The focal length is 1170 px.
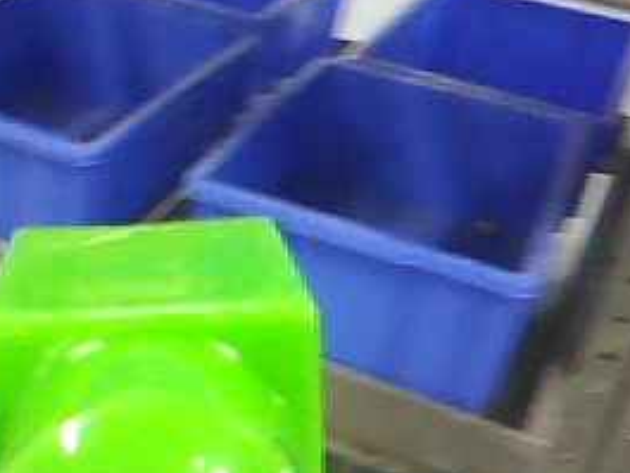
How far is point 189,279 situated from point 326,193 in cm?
143.3

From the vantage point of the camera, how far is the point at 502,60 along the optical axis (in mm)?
1874

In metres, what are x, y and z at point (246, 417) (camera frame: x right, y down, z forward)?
(-0.006, 0.016, 0.103)

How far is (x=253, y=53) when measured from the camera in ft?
5.021

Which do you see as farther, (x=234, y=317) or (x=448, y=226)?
(x=448, y=226)

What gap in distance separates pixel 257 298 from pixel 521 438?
1.092 m

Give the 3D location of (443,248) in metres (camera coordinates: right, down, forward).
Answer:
(0.153, 0.015, 1.479)

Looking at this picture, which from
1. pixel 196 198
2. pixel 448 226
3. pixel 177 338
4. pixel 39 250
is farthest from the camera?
pixel 448 226

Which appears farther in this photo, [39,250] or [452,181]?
[452,181]

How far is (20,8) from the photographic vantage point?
1553mm

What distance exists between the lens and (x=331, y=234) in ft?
3.610

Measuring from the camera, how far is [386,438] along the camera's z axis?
122.5 centimetres

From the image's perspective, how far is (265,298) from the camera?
0.367ft

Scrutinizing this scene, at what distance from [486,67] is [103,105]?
60.9cm

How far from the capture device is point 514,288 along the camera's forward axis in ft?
3.542

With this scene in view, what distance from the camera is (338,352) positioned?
46.51 inches

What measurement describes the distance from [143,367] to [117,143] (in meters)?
1.123
